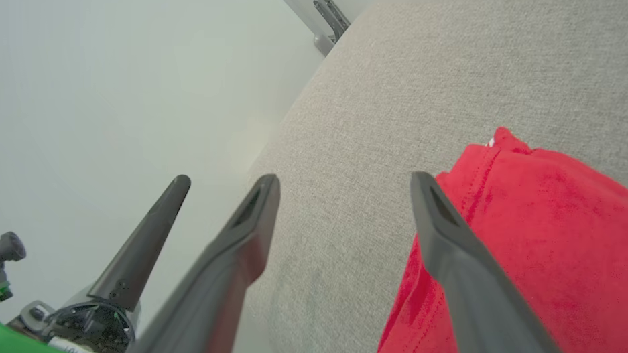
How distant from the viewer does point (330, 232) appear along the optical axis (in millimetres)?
296

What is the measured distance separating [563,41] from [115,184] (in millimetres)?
821

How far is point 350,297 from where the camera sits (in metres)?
0.25

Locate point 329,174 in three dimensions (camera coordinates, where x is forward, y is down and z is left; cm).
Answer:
(33.5, -0.2, -1.6)

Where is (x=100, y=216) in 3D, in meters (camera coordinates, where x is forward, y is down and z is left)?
(0.743, 0.087, 0.464)

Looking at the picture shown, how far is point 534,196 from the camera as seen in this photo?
13.9 centimetres

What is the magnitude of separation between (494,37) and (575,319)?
0.23 meters

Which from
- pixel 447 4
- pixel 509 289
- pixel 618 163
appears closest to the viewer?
pixel 509 289

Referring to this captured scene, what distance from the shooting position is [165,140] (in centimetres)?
80.6

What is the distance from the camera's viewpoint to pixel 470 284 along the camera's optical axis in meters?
0.07

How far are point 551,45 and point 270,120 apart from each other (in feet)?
2.53

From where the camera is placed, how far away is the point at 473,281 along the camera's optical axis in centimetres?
6.9

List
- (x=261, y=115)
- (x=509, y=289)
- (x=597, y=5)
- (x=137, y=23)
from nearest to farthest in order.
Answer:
(x=509, y=289)
(x=597, y=5)
(x=137, y=23)
(x=261, y=115)

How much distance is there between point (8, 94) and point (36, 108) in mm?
48

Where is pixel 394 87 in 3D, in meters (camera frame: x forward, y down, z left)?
(0.325, -0.090, -0.081)

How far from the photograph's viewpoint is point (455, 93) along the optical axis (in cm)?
26.2

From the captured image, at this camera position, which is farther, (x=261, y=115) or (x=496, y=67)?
(x=261, y=115)

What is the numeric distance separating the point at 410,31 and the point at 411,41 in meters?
0.03

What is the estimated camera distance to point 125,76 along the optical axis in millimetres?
732

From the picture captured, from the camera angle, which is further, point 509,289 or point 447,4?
point 447,4

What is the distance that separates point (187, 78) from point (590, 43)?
78.9 centimetres

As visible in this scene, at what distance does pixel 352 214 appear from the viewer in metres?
0.28

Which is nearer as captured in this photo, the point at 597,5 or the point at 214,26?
the point at 597,5
